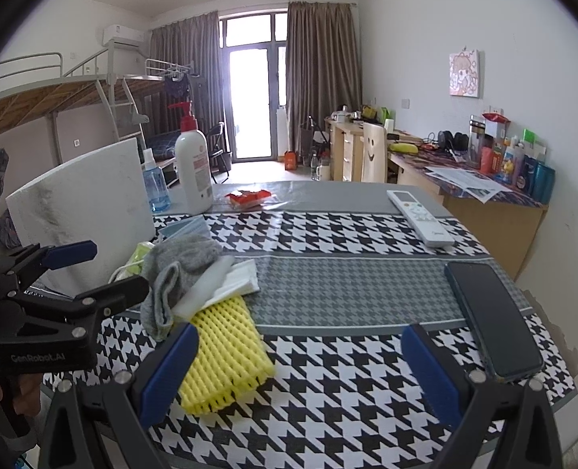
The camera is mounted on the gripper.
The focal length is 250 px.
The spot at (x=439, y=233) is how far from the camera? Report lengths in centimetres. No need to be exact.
30 cm, roughly.
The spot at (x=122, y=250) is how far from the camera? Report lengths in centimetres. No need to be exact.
27 cm, roughly.
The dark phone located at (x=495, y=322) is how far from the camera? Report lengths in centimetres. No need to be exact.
16 cm, roughly.
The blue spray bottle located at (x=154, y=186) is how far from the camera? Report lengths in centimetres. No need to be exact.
42 cm, roughly.
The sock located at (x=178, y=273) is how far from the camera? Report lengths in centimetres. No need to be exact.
20 cm, roughly.
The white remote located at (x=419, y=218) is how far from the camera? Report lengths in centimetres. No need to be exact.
33 cm, roughly.
